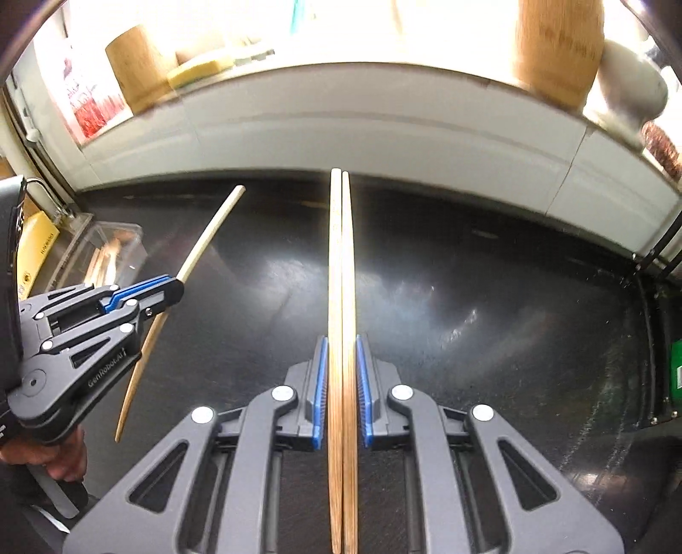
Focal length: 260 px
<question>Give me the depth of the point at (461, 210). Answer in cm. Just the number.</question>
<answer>27.2</answer>
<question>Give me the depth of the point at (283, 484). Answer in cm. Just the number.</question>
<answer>16.2</answer>
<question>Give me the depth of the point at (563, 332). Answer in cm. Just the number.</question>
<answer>20.1</answer>
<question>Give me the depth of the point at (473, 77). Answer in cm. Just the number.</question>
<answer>15.0</answer>
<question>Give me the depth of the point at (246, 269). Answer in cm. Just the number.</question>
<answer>27.6</answer>
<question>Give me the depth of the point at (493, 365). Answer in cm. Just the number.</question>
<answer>19.8</answer>
